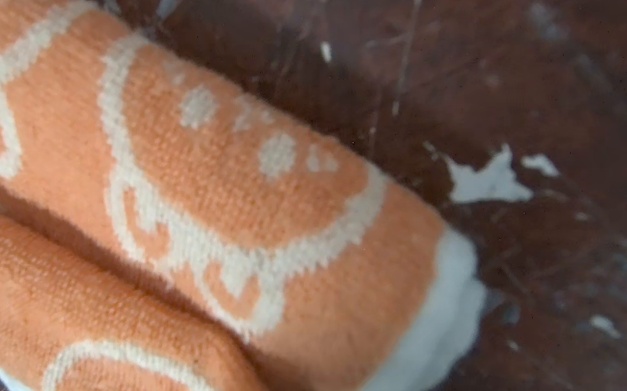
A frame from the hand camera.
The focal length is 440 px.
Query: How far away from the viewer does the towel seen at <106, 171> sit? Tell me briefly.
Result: The depth is 0.072 meters.
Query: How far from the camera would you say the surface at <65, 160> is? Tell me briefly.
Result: Looks like 0.074 meters.
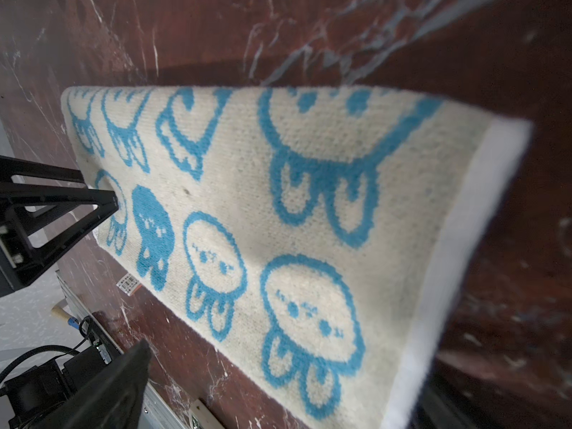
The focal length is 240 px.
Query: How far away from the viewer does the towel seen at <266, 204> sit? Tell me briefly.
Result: The depth is 0.092 meters.
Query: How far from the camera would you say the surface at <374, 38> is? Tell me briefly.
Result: Looks like 0.072 meters.
